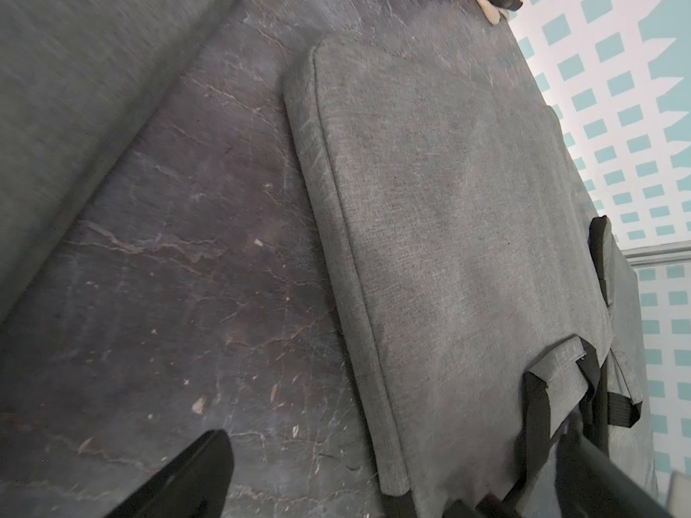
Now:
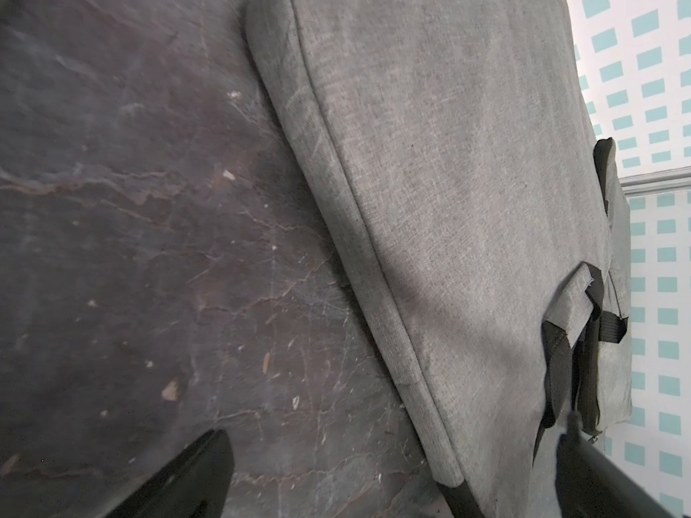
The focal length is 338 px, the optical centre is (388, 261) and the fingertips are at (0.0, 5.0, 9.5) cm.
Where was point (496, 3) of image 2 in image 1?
[484, 101]
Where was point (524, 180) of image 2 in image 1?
[507, 238]
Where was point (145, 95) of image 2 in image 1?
[207, 187]
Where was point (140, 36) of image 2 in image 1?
[209, 150]
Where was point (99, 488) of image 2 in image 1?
[138, 477]
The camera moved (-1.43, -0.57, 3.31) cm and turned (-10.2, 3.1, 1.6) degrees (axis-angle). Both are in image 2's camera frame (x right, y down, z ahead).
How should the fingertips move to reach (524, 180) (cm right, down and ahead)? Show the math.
In image 1: (507, 238)
Lens distortion: small
With the camera's turn undone = (507, 238) rotated by (10.2, -3.1, -1.6) degrees = (488, 174)
Shift in x = 488 - 524 = -36 px
Pixels from centre = 488 - 388 = 100 px
Depth = (focal length × move right - pixels from centre × move ahead) / shift = (338 × (-1.43) - 100 × 3.31) / (-36) = (-483.34 - 331) / (-36) = -814.34 / (-36) = 22.6 cm
Right of the camera ≈ 9.1 cm
Down from the camera ≈ -5.0 cm
From the fingertips = (right, down, depth) - fingertips = (9.1, -5.0, 22.6) - (0.0, 5.0, 9.5) = (9.1, -10.0, 13.1) cm
Would the fingertips close on that exact spot? no
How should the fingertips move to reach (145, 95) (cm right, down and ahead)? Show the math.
In image 1: (207, 187)
Lens distortion: small
With the camera's turn undone = (207, 187) rotated by (10.2, -3.1, -1.6) degrees = (168, 123)
Shift in y = 123 - 95 = 28 px
Pixels from centre = 123 - 261 = -138 px
Depth = (focal length × move down - pixels from centre × move ahead) / shift = (338 × (-0.57) - (-138) × 3.31) / 28 = (-192.66 - (-456.78)) / 28 = 264.12 / 28 = 9.4 cm
Right of the camera ≈ -6.8 cm
Down from the camera ≈ -4.3 cm
From the fingertips = (right, down, depth) - fingertips = (-6.8, -4.3, 9.4) - (0.0, 5.0, 9.5) = (-6.8, -9.3, -0.1) cm
Would the fingertips close on that exact spot? no
